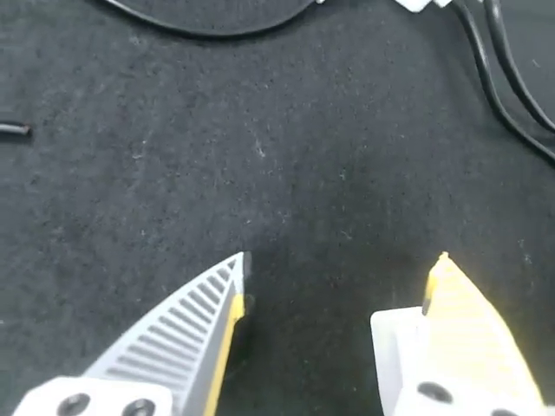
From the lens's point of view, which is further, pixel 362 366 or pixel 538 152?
pixel 538 152

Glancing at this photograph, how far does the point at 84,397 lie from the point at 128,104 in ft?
0.375

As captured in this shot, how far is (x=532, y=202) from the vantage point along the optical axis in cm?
22.2

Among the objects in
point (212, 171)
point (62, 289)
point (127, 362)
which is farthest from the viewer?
point (212, 171)

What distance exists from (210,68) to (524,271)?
7.49 inches

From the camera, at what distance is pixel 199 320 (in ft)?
0.324

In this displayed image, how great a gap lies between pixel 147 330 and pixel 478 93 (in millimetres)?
219

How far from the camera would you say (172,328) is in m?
0.094

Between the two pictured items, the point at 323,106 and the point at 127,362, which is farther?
the point at 323,106

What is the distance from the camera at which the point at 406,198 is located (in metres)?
0.193

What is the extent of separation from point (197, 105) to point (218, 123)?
0.012 m

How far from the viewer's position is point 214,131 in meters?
0.165

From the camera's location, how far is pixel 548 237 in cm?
22.1

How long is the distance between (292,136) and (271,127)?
0.034ft

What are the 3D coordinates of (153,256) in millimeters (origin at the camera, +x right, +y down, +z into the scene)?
(-42, 19, 146)

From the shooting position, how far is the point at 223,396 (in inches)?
5.68

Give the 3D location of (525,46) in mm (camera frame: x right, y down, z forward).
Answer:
(164, -101, 250)

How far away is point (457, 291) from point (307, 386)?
7.5 cm

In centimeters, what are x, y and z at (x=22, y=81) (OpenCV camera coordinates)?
(-8.9, -4.5, 14.3)

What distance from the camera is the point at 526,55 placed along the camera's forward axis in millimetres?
249

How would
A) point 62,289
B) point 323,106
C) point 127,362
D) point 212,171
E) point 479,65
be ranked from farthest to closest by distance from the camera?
point 479,65, point 323,106, point 212,171, point 62,289, point 127,362

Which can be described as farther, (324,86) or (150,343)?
(324,86)

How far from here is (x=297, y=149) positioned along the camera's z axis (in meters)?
0.177
